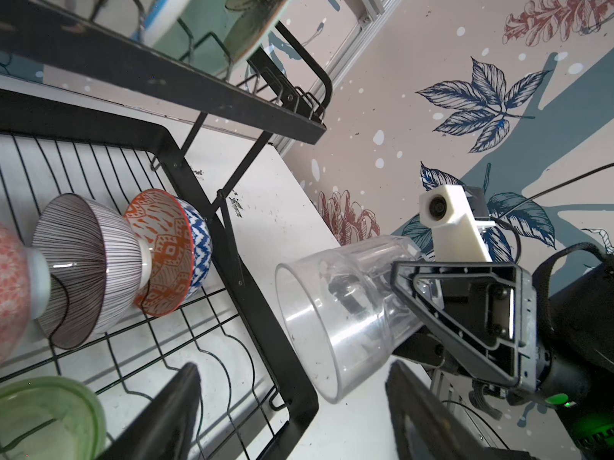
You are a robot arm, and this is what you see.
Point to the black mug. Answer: I can't tell, because I don't see any black mug.
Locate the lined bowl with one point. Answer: (85, 266)
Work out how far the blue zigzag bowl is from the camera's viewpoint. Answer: 24.1 cm
